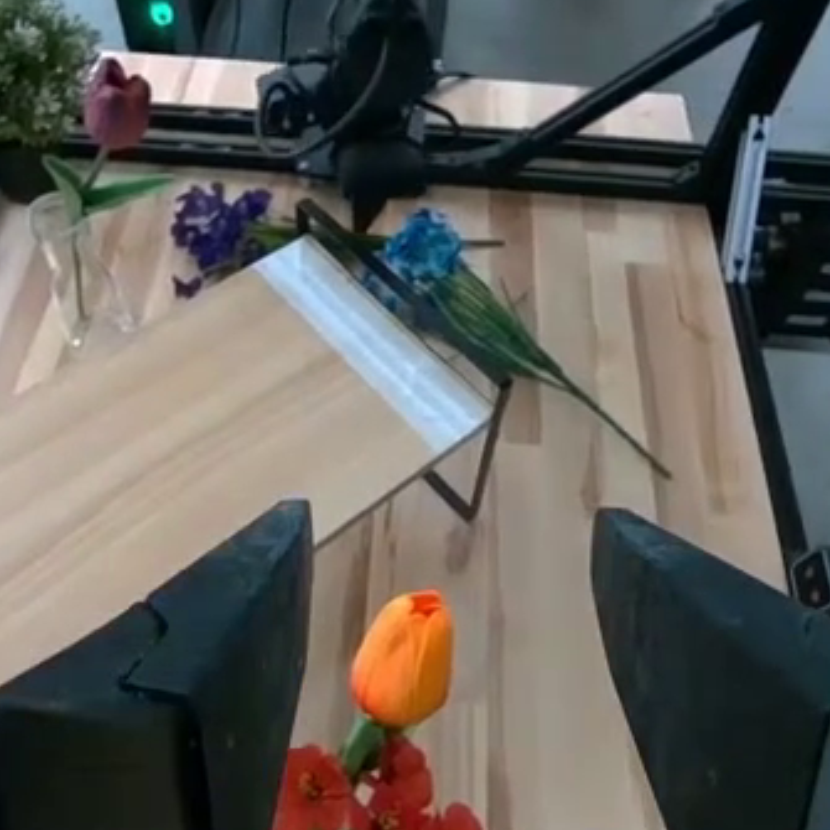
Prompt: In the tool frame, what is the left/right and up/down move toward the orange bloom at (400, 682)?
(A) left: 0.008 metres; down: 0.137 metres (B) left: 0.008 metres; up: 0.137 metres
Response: A

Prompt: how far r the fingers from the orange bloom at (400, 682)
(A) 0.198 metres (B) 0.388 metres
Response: A

